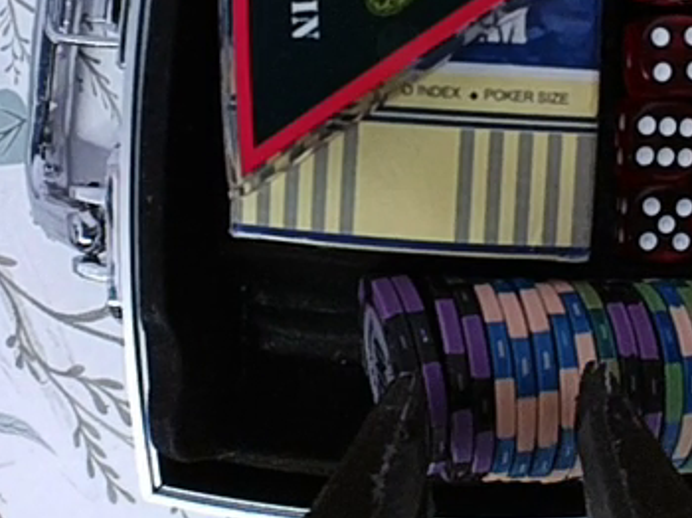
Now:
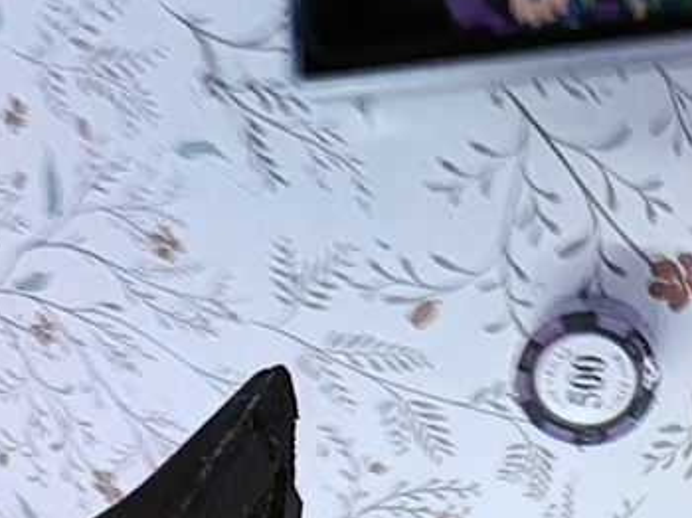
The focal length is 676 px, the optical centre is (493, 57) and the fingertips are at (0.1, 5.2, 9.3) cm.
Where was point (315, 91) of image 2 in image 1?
[178, 505]
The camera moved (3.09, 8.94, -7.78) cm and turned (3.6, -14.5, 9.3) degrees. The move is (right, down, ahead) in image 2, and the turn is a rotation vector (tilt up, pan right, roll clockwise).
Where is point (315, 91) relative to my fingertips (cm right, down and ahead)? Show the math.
In image 1: (178, 505)
Lens distortion: too large to triangulate
Depth by eye ≈ 18.5 cm
Right of the camera = (x - centre x) * depth / focal length = (315 - 493) * 18.5 / 676 = -4.9 cm
Down from the camera = (y - centre y) * depth / focal length = (91 - 57) * 18.5 / 676 = 0.9 cm
From the fingertips = (right, down, depth) - fingertips = (-4.9, 0.9, 18.5) - (0.1, 5.2, 9.3) = (-5.0, -4.3, 9.2) cm
Is that point where the fingertips would close? no
